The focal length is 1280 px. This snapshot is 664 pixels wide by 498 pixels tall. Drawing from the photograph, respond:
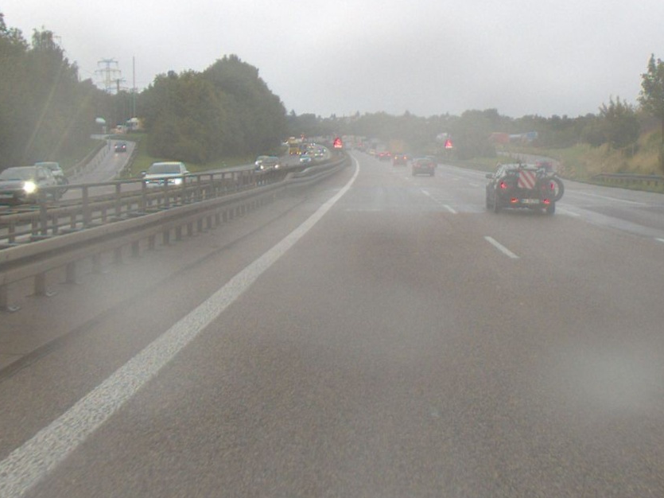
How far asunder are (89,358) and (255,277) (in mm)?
6757

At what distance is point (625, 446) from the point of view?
702 cm

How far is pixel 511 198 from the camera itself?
3655 cm

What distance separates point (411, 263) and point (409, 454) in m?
12.4

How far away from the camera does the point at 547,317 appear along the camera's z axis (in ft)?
41.9

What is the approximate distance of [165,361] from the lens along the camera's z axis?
996 centimetres

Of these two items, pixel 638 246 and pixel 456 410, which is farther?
pixel 638 246

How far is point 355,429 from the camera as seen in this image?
761 centimetres

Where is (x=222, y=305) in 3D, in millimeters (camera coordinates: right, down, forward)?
(-1157, 563, 13812)

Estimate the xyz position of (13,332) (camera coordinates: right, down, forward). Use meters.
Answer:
(-2.67, 0.66, 11.08)

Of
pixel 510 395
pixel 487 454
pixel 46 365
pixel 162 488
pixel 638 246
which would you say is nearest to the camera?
pixel 162 488

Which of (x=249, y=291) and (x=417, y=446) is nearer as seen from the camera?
(x=417, y=446)

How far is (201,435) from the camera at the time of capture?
24.7 feet

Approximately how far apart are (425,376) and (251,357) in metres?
1.65

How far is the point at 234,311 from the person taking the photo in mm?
13252

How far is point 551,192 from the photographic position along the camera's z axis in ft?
119

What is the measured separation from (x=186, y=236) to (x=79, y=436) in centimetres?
1630

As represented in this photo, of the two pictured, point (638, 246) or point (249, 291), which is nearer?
point (249, 291)

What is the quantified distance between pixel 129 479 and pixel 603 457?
2433 mm

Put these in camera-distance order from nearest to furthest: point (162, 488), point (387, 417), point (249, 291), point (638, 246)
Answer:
point (162, 488) → point (387, 417) → point (249, 291) → point (638, 246)

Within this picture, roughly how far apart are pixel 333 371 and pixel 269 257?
10.7 metres

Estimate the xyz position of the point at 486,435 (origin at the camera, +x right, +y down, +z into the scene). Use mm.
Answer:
(883, 1010, 7361)

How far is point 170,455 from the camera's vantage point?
6.99 meters
